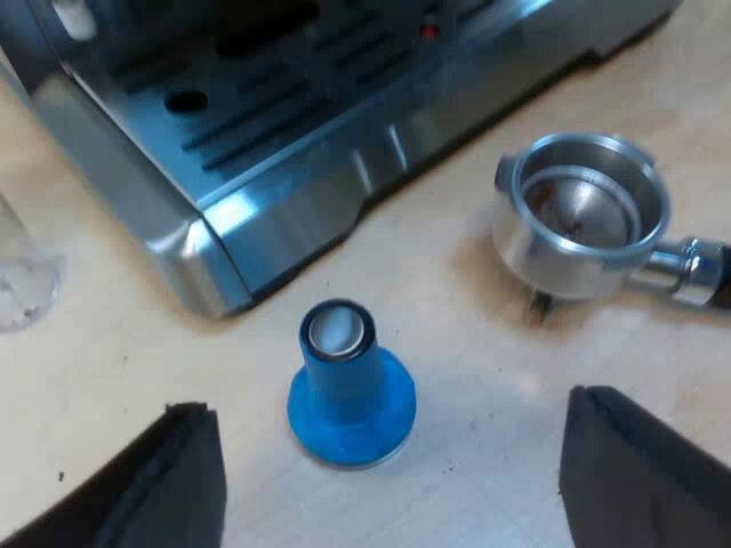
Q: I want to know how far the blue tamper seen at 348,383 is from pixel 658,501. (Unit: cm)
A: 14.8
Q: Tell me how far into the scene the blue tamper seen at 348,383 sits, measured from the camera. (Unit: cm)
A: 22.7
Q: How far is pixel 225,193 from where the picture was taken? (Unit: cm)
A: 27.2
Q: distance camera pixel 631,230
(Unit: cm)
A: 26.6
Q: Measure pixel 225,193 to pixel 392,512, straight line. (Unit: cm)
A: 13.8
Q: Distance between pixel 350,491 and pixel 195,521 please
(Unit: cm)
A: 16.7
